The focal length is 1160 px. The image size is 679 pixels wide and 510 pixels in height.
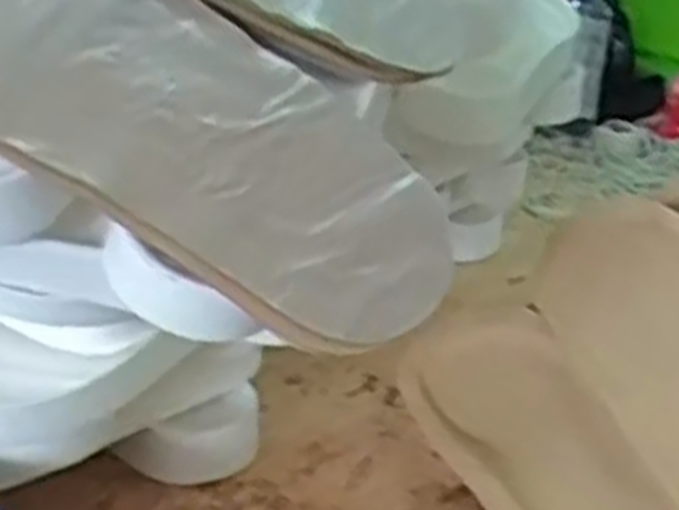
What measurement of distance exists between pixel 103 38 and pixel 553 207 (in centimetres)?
61.1

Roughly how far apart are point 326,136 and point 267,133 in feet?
0.093

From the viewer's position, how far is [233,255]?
417 millimetres

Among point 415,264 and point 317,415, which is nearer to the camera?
point 415,264

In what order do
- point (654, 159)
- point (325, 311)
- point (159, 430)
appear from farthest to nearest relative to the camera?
1. point (654, 159)
2. point (159, 430)
3. point (325, 311)

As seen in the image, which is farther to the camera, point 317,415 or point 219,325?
point 317,415

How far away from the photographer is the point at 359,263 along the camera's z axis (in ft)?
1.410

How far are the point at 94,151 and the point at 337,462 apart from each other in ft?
0.949

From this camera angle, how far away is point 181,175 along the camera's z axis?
1.390 feet

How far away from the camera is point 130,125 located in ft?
1.440

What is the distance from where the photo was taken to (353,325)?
419 millimetres

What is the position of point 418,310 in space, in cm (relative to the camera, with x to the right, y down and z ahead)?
(3.0, 2.1, 43.4)

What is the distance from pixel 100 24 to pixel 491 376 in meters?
0.328

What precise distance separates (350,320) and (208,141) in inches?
3.39

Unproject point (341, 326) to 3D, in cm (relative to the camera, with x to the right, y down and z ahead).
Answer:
(0.1, 2.6, 41.8)

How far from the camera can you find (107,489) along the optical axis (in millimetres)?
610

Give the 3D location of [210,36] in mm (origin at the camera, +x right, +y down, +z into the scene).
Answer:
(-52, -88, 478)

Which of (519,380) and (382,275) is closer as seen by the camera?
(382,275)

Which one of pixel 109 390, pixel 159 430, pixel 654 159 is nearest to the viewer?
pixel 109 390

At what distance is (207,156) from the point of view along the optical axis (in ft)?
1.417

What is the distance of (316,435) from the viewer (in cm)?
67.3

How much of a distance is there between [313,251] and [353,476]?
248 mm

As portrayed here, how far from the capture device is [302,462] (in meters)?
0.650
